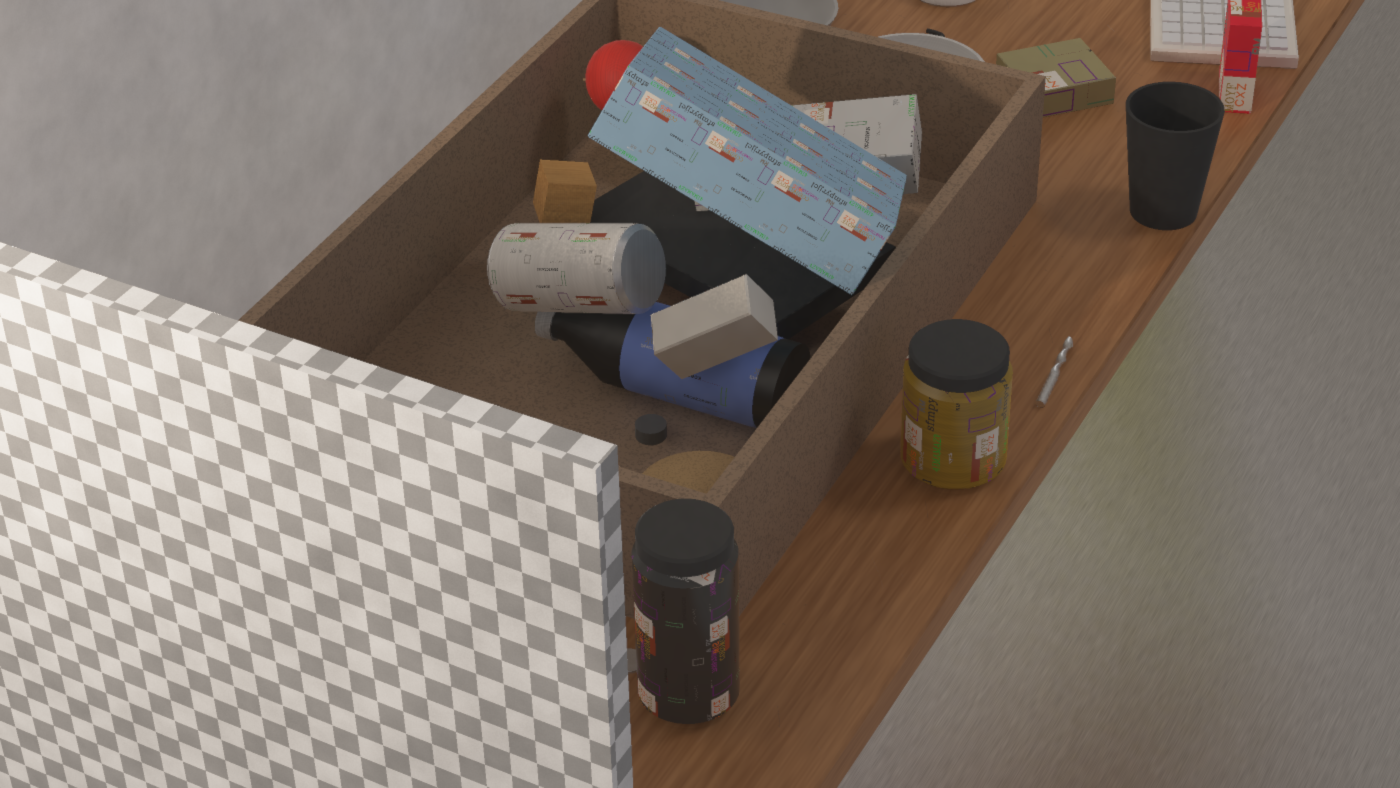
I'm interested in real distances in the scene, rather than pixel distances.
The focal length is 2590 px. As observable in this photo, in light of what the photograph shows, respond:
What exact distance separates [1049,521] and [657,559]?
144.8cm

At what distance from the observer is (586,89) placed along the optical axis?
7.303 feet

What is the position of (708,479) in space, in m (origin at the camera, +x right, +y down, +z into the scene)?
(0.006, 0.062, 1.872)

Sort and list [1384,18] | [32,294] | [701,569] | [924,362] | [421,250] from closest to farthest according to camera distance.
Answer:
[32,294], [701,569], [924,362], [421,250], [1384,18]

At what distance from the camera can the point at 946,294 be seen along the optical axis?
2.00m

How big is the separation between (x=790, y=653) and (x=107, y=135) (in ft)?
2.46

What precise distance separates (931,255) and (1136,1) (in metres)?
0.60

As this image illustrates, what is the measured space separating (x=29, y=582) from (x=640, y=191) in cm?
75.1

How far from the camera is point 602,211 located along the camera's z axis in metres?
2.06

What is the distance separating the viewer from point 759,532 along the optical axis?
1.76m

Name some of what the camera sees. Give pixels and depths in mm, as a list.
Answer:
- block (714, 327): 1835 mm
- jar (956, 404): 1813 mm

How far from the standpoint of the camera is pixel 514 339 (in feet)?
6.62

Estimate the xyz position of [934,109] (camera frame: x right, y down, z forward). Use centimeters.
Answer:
(19.4, -23.6, 214.4)

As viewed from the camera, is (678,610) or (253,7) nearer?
(678,610)

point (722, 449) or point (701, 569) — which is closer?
point (701, 569)

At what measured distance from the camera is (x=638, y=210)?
2057mm

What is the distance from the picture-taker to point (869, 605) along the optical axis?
177.3cm

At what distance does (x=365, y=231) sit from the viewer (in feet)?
6.39
